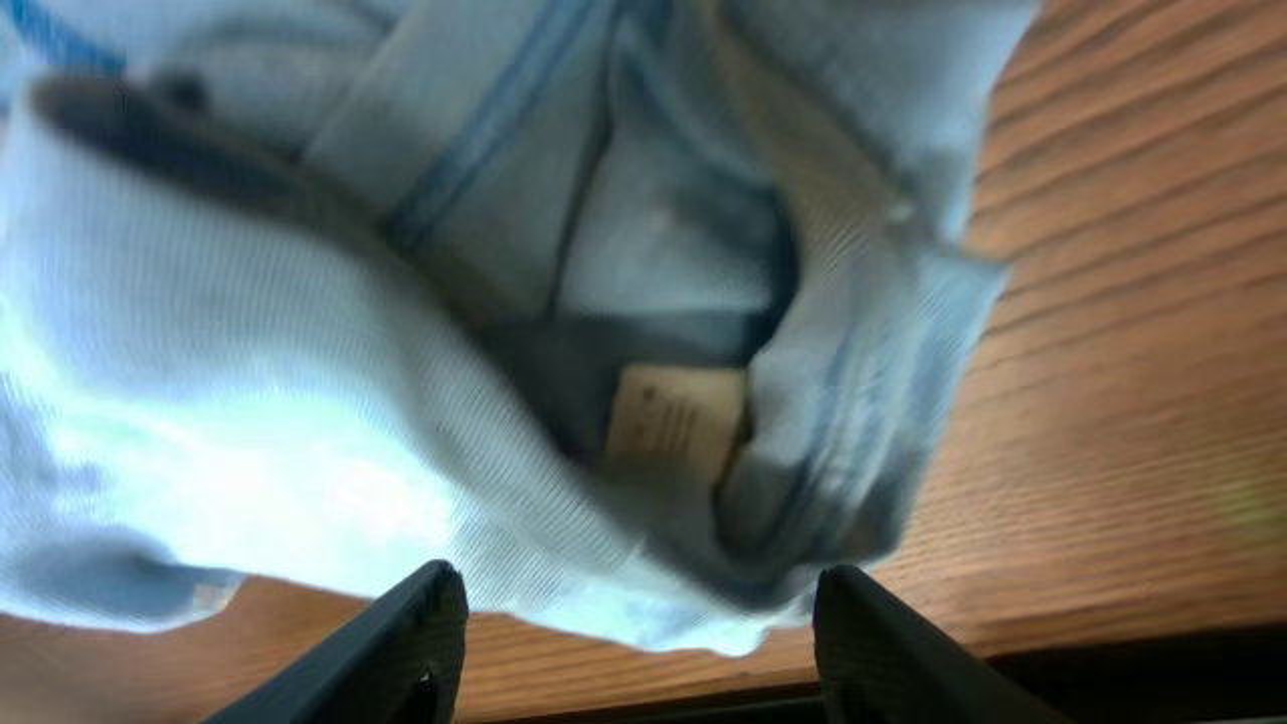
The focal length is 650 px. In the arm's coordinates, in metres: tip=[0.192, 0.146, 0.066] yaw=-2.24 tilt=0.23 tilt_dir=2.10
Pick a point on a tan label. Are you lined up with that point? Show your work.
Tan label: pixel (680, 403)
Spot straight below the gripper: (664, 334)
Gap right in the image ≈ 0.005 m
Gap up in the image ≈ -0.015 m
Image right, in the arm's axes = (cos(yaw), sin(yaw)) = (cos(-2.24), sin(-2.24)) = (-0.620, -0.784)
Image up, in the arm's axes = (-sin(yaw), cos(yaw)) = (0.784, -0.620)
Move = gap right × image right + gap up × image up = 0.005 × (-0.620, -0.784) + (-0.015) × (0.784, -0.620) = (-0.015, 0.005) m
Goal = tip + move = (0.192, 0.146) + (-0.015, 0.005) = (0.177, 0.151) m
Length of the move = √((-0.015)² + 0.005²) = 0.016 m
Lined up (within 0.02 m)? 0.016 < 0.02, so yes
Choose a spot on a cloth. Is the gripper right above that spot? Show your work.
Cloth: pixel (377, 212)
Spot straight below the gripper: (664, 334)
Gap right in the image ≈ -0.063 m
Gap up in the image ≈ 0.027 m
Image right, in the arm's axes = (cos(yaw), sin(yaw)) = (cos(-2.24), sin(-2.24)) = (-0.620, -0.784)
Image up, in the arm's axes = (-sin(yaw), cos(yaw)) = (0.784, -0.620)
Move = gap right × image right + gap up × image up = -0.063 × (-0.620, -0.784) + 0.027 × (0.784, -0.620) = (0.060, 0.033) m
Goal = tip + move = (0.192, 0.146) + (0.060, 0.033) = (0.252, 0.179) m
Length of the move = √(0.060² + 0.033²) = 0.068 m
Lined up (within 0.02 m)? 0.068 ≥ 0.02, so no
